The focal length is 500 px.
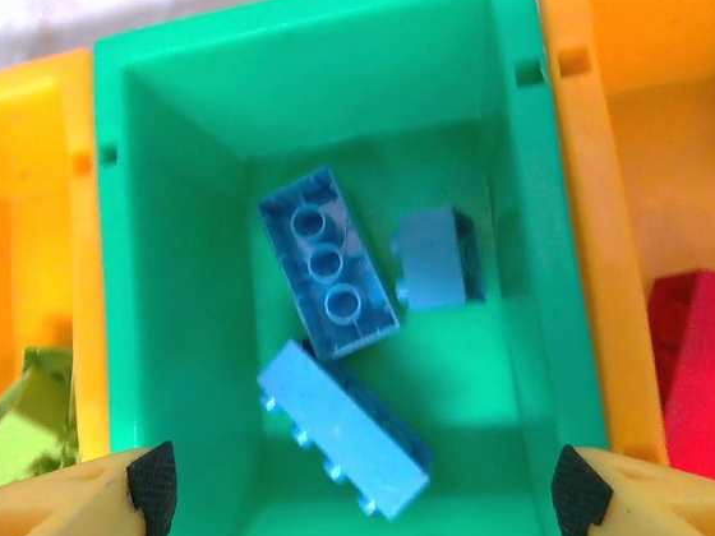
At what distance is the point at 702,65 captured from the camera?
17.0 cm

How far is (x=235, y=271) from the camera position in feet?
0.621

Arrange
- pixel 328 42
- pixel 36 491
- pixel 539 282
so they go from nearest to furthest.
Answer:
pixel 36 491 → pixel 539 282 → pixel 328 42

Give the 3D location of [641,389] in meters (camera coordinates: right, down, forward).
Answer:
(0.062, 0.027, 0.109)

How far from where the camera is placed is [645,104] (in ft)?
0.599

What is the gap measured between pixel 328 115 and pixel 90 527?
5.82 inches

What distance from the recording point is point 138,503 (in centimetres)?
8.3

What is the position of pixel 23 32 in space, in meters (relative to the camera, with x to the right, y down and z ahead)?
(-0.166, -0.117, 0.251)

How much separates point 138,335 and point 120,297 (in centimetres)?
1.1

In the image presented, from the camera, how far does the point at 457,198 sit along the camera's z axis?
19.2 cm

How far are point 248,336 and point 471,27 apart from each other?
0.424ft

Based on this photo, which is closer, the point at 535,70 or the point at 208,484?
the point at 535,70

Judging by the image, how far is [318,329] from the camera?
17.7 centimetres

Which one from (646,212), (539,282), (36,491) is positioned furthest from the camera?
(646,212)

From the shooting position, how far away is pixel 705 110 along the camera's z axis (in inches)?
7.02

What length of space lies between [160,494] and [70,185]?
9.4 cm

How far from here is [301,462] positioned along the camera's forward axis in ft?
0.628

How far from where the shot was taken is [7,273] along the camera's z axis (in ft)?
0.743

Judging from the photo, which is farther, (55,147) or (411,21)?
(55,147)

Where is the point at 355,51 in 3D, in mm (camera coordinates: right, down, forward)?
(-1, -63, 147)

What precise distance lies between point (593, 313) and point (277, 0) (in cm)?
11.5

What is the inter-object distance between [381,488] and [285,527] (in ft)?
0.136

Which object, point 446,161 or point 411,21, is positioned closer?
point 411,21
